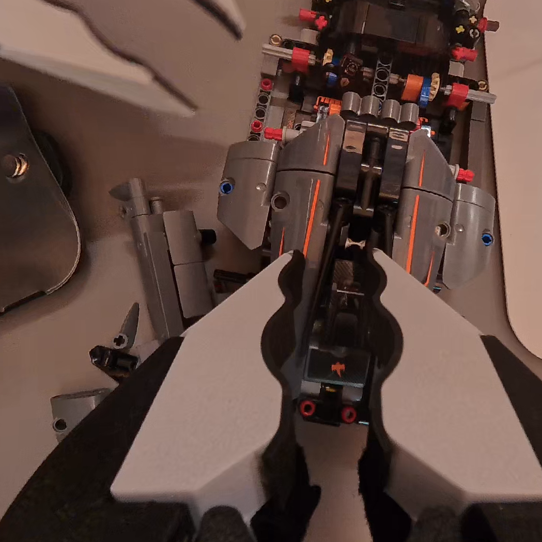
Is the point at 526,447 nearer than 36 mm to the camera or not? No
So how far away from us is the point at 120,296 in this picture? About 216 mm
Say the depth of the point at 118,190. About 203 mm
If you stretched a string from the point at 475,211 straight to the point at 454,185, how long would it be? About 17 mm
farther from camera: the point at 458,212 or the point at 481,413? The point at 458,212
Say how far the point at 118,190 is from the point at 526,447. About 189 mm
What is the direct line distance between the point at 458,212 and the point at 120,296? About 162 mm
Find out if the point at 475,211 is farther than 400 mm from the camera No
